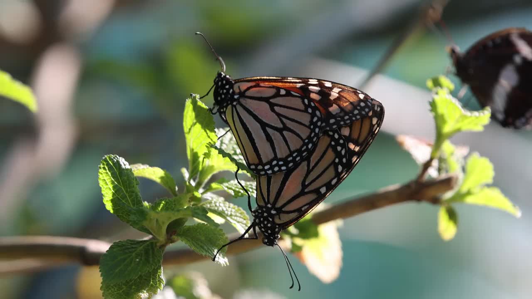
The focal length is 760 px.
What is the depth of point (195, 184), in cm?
23.1
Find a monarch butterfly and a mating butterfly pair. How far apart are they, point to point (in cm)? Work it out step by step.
Monarch butterfly: pixel (310, 179), depth ≈ 25.0 cm
Mating butterfly pair: pixel (294, 142), depth ≈ 25.9 cm
Offset in the image plane ≈ 1.3 cm
Depth offset = 25.9 - 25.0 = 0.9 cm
Straight-line distance = √(offset in the image plane² + depth offset²) = √(1.3² + 0.9²) = 1.6 cm
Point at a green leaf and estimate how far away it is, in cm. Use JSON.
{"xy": [197, 133], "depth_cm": 22.1}
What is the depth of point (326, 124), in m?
0.26
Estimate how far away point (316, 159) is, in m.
0.25
